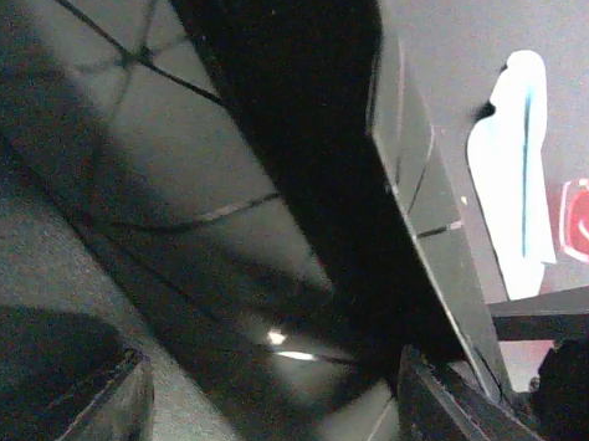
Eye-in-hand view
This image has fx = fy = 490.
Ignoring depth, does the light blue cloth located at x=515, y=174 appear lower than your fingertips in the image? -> No.
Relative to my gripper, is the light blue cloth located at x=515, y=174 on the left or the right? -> From the hand's current position, the light blue cloth located at x=515, y=174 is to the right.
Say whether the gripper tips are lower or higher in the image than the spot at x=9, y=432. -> The gripper tips are higher in the image.
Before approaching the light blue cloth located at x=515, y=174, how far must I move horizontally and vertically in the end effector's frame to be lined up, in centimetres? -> To center the light blue cloth located at x=515, y=174 on the tool axis, the gripper moves 13.6 centimeters right and 3.2 centimeters down.
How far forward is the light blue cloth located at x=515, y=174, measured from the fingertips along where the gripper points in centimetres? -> The forward offset of the light blue cloth located at x=515, y=174 from the gripper's fingertips along the gripper's axis is 19.1 centimeters.
